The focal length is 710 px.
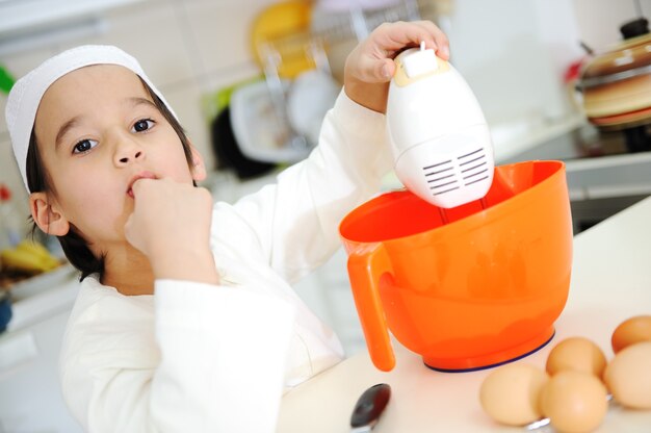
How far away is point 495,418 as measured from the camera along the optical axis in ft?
1.69

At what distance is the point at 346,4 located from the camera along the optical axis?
86.7 inches

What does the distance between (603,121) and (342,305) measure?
2.81 ft

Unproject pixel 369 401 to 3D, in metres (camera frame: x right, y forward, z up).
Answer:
(0.04, 0.59, -0.15)

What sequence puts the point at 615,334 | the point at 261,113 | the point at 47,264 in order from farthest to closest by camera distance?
the point at 261,113 → the point at 47,264 → the point at 615,334

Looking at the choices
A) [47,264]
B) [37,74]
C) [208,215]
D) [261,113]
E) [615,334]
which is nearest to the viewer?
[615,334]

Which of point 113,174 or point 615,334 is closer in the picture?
point 615,334

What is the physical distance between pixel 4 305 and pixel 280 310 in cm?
114

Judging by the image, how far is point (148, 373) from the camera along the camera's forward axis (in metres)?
0.70

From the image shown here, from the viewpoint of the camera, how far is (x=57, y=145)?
0.80 m

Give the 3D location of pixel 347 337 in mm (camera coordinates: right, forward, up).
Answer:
(63, 2012, -343)

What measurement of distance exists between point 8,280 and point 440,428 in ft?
4.91

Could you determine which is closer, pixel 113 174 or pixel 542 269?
pixel 542 269

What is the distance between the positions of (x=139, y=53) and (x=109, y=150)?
1.53 m

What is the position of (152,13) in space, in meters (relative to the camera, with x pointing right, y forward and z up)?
(-0.54, 2.22, 0.64)

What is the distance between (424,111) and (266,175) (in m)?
1.53

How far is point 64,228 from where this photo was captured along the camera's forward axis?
0.87 m

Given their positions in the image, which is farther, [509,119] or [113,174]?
[509,119]

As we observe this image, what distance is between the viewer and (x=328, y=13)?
226cm

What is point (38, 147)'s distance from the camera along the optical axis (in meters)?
0.84

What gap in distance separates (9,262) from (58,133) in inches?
44.6

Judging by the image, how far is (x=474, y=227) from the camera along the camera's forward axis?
1.87 ft

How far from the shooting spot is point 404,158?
66 cm
